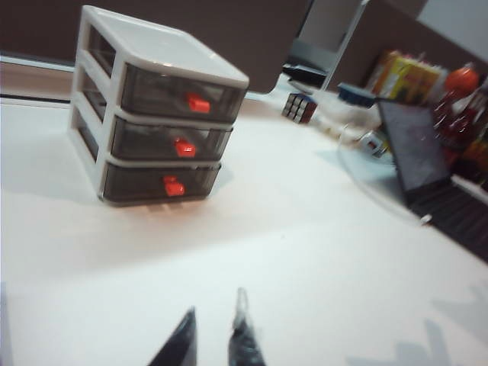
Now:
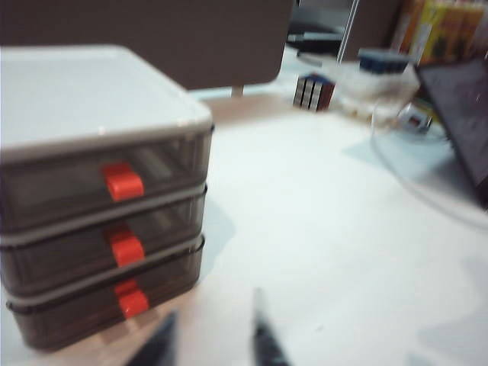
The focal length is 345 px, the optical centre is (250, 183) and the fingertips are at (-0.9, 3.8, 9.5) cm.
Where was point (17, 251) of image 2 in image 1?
[127, 124]
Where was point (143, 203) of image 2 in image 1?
[199, 123]
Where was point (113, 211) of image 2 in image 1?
[181, 121]
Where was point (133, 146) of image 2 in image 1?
[206, 84]
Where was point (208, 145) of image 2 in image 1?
[241, 99]
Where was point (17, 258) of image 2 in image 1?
[124, 129]
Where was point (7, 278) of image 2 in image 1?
[113, 142]
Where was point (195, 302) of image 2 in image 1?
[206, 206]
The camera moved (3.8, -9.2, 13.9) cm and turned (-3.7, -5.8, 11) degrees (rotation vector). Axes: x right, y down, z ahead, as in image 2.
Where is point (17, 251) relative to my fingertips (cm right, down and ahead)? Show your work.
In image 1: (127, 124)
Lens distortion: small
Corrected for the turn = (127, 124) rotated by (3.7, 5.8, -11) degrees = (153, 124)
Parallax in x = 153 - 17 = 136 px
Pixels from centre = 153 - 250 = -97 px
Depth = (focal length × move right - pixels from centre × move ahead) / parallax = (345 × 3.8 - (-97) × 13.9) / 136 = (1311 - (-1348.3)) / 136 = 2659.3 / 136 = 19.6 cm
Right of the camera ≈ -13.1 cm
Down from the camera ≈ 3.8 cm
From the fingertips = (right, down, depth) - fingertips = (-13.1, 3.8, 19.6) - (-0.9, 3.8, 9.5) = (-12.2, 0.0, 10.1) cm
Between the fingers? no
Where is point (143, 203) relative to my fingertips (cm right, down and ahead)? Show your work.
In image 1: (199, 123)
Lens distortion: small
Corrected for the turn = (199, 123) rotated by (3.7, 5.8, -11) degrees = (221, 108)
Parallax in y = 108 - 203 = -95 px
Pixels from centre = 108 - 183 = -75 px
Depth = (focal length × move down - pixels from centre × move ahead) / parallax = (345 × (-9.2) - (-75) × 13.9) / (-95) = (-3174 - (-1042.5)) / (-95) = -2131.5 / (-95) = 22.4 cm
Right of the camera = (x - centre x) × depth / focal length = (143 - 250) × 22.4 / 345 = -6.9 cm
Down from the camera = (y - centre y) × depth / focal length = (203 - 183) × 22.4 / 345 = 1.3 cm
From the fingertips = (right, down, depth) - fingertips = (-6.9, 1.3, 22.4) - (-0.9, 3.8, 9.5) = (-6.0, -2.5, 12.9) cm
Between the fingers? no
